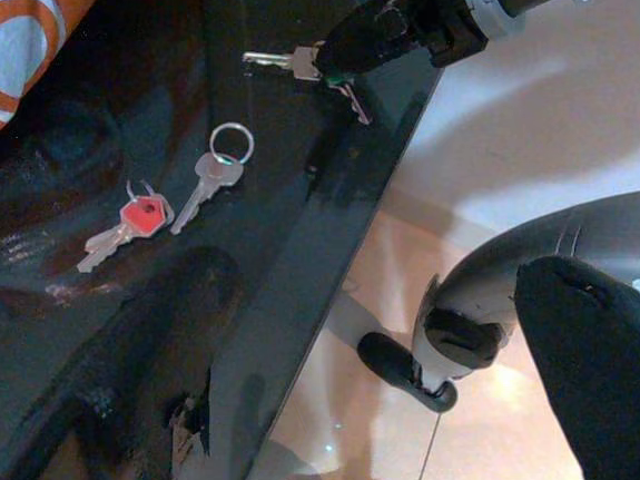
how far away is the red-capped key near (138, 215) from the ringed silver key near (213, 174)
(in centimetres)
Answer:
4.4
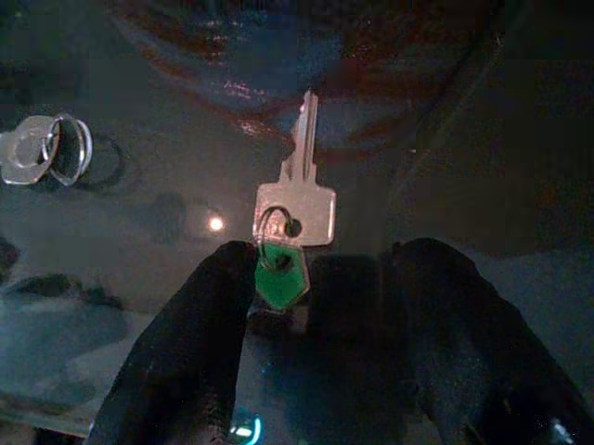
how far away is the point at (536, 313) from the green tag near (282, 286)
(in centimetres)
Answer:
7.4
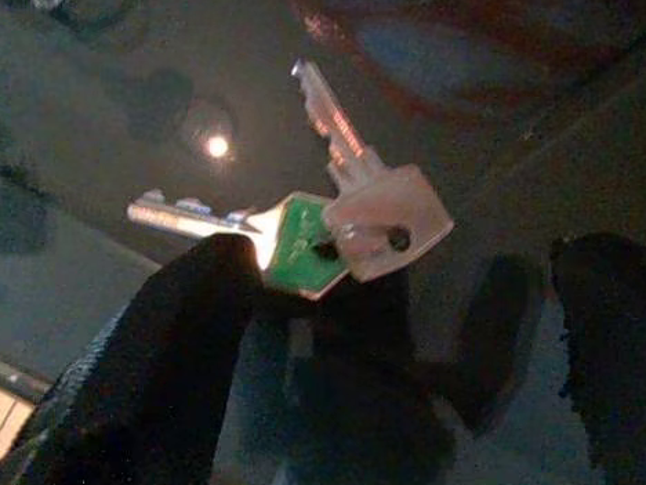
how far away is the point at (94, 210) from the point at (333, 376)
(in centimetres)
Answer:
6.3
